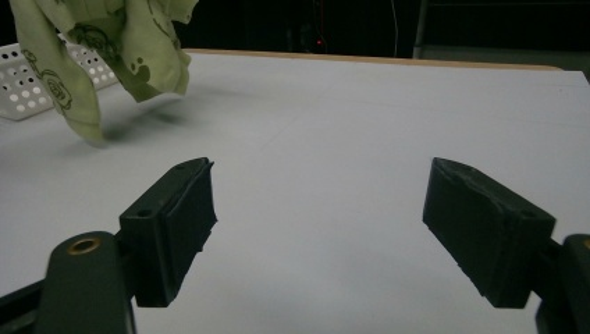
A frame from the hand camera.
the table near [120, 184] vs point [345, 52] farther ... Point [345, 52]
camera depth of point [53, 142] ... 35 centimetres
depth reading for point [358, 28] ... 177 centimetres
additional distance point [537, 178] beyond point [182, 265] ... 15 centimetres
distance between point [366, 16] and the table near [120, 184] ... 176 centimetres
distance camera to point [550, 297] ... 6 centimetres
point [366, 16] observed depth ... 169 centimetres
